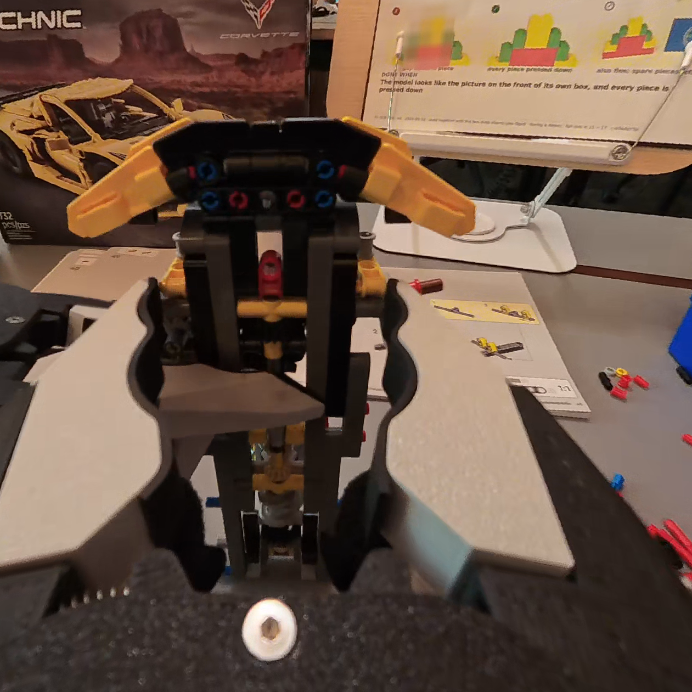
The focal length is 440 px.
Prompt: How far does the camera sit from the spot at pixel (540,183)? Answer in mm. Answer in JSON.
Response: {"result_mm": 2004}

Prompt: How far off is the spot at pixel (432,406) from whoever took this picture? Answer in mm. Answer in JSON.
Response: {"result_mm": 89}

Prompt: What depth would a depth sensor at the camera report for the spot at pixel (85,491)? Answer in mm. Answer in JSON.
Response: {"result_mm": 64}

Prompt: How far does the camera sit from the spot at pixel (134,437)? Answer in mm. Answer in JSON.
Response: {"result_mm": 74}

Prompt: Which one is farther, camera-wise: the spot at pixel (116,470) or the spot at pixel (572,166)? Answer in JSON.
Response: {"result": "spot at pixel (572,166)"}

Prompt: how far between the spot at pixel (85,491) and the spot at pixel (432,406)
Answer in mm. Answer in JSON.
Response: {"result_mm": 62}

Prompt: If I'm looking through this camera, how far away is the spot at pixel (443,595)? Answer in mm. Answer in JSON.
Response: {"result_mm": 72}

